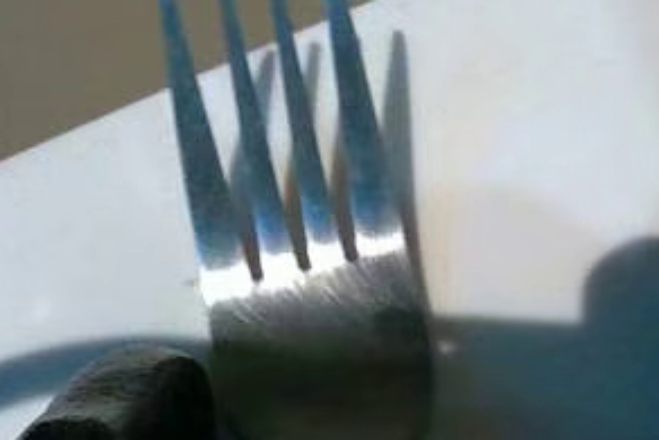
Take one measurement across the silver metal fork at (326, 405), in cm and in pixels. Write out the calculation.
Physical size ≈ 2.3 cm
Opposite edges: (229, 420), (428, 391)
Size in the image = √((428 - 229)² + (420 - 391)²) = 201 px
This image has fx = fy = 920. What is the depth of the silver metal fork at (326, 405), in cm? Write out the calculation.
Depth = focal length · physical size / size in the image = 920 · 2.3 / 201 = 10.5 cm
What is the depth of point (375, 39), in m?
0.134
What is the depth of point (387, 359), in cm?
10.9
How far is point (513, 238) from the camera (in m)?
0.122
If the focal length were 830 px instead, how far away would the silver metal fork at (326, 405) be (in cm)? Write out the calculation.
Depth = focal length · physical size / size in the image = 830 · 2.3 / 201 = 9.5 cm
